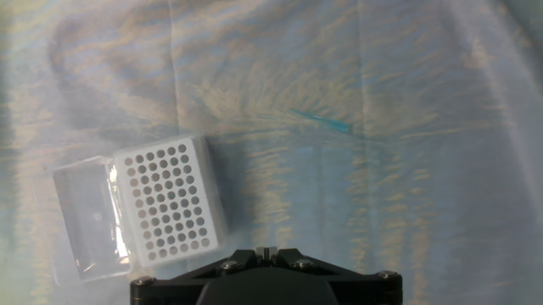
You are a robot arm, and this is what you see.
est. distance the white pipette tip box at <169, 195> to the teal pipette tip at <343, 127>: 0.200 m.
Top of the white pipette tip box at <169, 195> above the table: 0.056 m.
